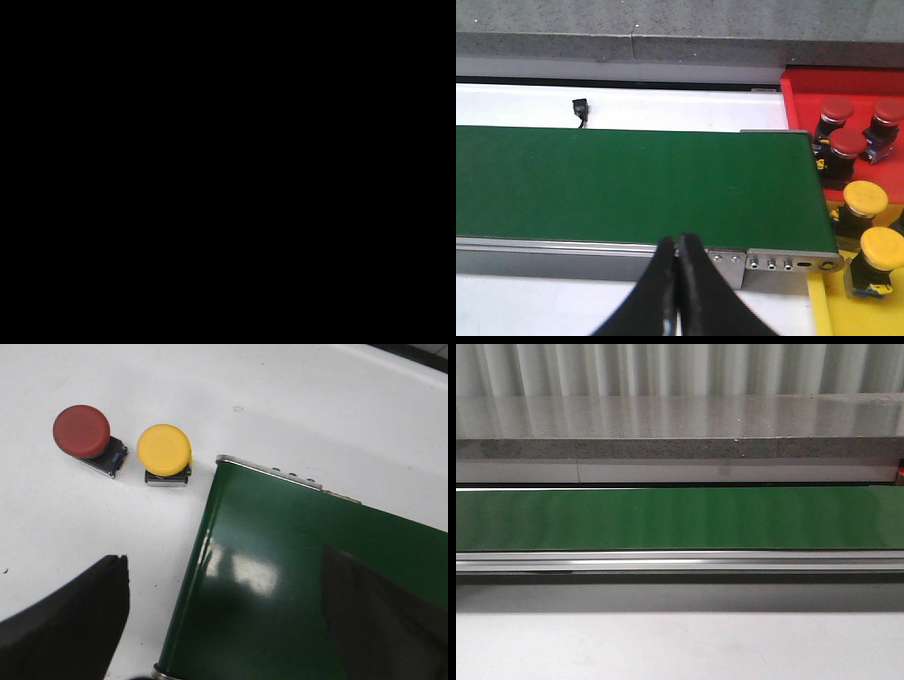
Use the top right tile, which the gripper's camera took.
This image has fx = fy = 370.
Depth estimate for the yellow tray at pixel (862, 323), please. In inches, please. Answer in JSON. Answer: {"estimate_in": 13.4}
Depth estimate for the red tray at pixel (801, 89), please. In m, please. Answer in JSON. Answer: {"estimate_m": 0.567}
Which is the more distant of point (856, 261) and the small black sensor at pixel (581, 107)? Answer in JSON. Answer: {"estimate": "small black sensor at pixel (581, 107)"}
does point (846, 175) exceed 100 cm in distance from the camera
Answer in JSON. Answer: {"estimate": false}
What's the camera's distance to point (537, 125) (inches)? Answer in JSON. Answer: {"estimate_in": 21.7}
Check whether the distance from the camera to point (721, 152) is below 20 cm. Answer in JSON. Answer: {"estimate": false}
